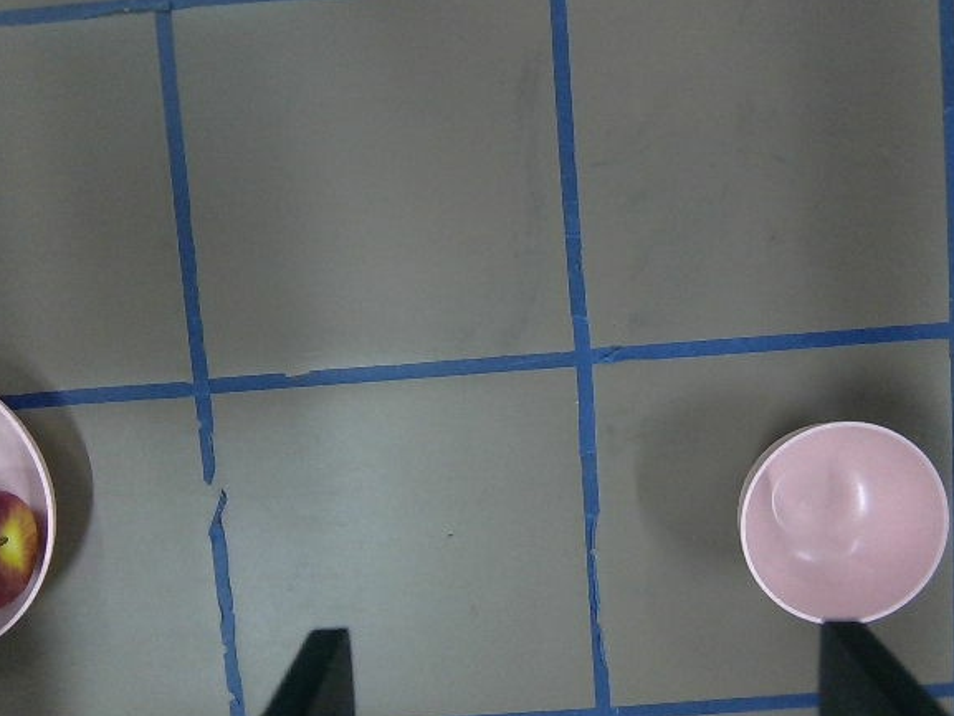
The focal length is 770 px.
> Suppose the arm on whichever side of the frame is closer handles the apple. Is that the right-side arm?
no
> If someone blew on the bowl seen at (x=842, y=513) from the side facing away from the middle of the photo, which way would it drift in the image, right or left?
left
